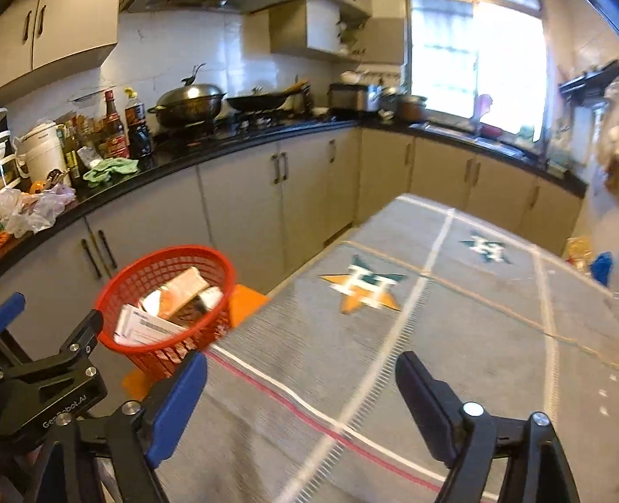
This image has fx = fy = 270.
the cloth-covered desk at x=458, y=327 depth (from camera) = 261 millimetres.
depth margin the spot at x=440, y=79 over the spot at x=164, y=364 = 1345 millimetres.
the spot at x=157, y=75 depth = 918 millimetres.
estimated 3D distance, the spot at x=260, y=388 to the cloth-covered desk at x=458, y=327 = 223 millimetres.
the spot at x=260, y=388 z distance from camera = 201 millimetres.
